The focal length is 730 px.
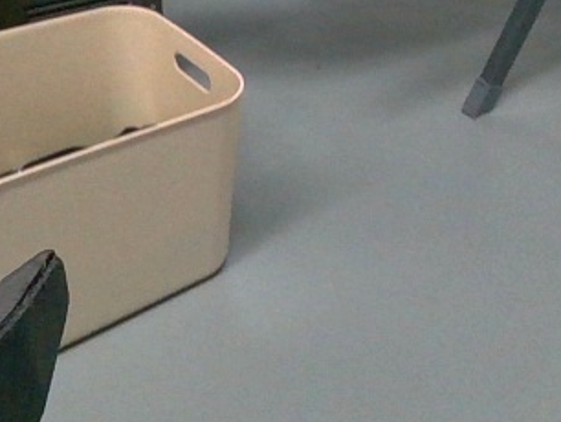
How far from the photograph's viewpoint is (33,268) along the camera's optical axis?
0.306 feet

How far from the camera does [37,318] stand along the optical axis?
3.61 inches

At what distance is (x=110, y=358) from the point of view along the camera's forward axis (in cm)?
74.2

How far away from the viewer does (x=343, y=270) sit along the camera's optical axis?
86.4 centimetres

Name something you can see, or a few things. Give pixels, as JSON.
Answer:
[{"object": "slot handle", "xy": [191, 74]}]

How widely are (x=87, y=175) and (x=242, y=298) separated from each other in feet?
0.83

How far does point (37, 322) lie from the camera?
9.2 centimetres

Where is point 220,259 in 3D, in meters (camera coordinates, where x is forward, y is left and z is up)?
(0.842, 0.068, -0.054)

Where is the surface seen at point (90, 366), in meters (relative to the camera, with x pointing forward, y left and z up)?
(0.738, 0.187, -0.152)

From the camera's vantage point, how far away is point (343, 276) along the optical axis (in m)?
0.86

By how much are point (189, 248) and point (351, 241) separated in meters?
0.21

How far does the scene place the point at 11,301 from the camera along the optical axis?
8.7 centimetres

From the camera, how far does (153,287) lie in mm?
795
